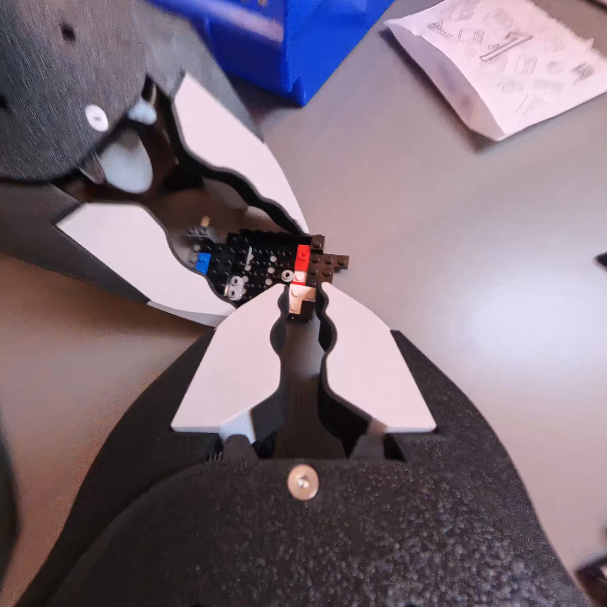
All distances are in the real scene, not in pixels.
* **spatial distance the spot at [489, 441] to the spot at [466, 376]:** 8.8 centimeters
* **which farther the spot at [236, 41] or the spot at [466, 376]:** the spot at [236, 41]
* **depth to the spot at [453, 290]:** 14.9 centimeters
* **the spot at [489, 441] z distance from camera:** 6.0 centimeters
* **camera-to-spot at [234, 542] distance:** 4.2 centimeters
* **sensor-to-spot at [317, 82] distance:** 18.9 centimeters
